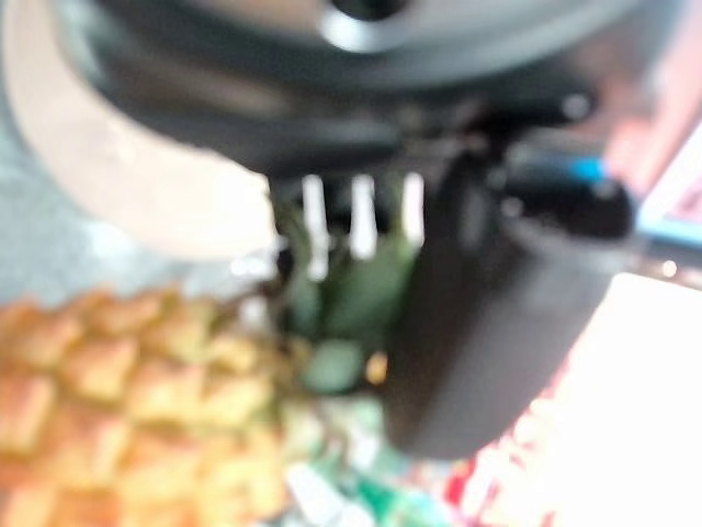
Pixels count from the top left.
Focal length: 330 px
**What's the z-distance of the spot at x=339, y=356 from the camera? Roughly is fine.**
8 cm.

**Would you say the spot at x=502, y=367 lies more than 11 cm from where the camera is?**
nope

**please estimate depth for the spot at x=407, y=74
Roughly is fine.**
About 4 cm from the camera.

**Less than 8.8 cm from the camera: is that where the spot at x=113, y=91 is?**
yep

